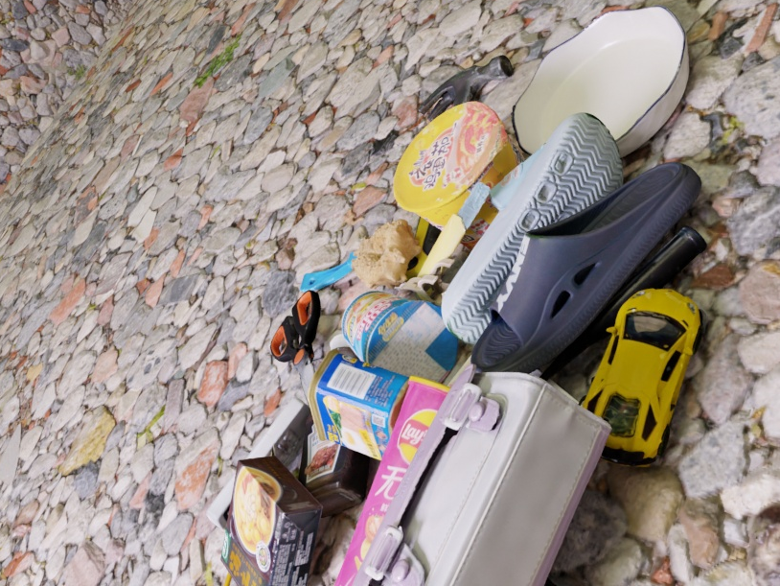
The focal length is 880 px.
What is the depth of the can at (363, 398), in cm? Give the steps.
Edges: (308, 386), (397, 418)
Actual size parallel to the image plane ≈ 8.7 cm
Size in the image = √((397 - 308)² + (418 - 386)²) = 95 px
Distance from the camera = focal length · actual size / size in the image = 880 · 8.7 / 95 = 80.6 cm
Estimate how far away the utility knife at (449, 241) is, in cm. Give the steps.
Edges: (490, 188), (410, 280)
Actual size parallel to the image plane ≈ 12.2 cm
Size in the image = √((490 - 410)² + (280 - 188)²) = 122 px
Distance from the camera = focal length · actual size / size in the image = 880 · 12.2 / 122 = 88.0 cm
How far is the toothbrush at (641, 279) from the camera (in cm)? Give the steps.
Edges: (547, 378), (698, 232)
Actual size parallel to the image plane ≈ 17.8 cm
Size in the image = √((698 - 547)² + (378 - 232)²) = 210 px
Distance from the camera = focal length · actual size / size in the image = 880 · 17.8 / 210 = 74.6 cm
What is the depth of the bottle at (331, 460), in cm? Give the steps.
Edges: (300, 369), (367, 485)
Actual size parallel to the image plane ≈ 13.8 cm
Size in the image = √((367 - 300)² + (485 - 369)²) = 134 px
Distance from the camera = focal length · actual size / size in the image = 880 · 13.8 / 134 = 90.6 cm
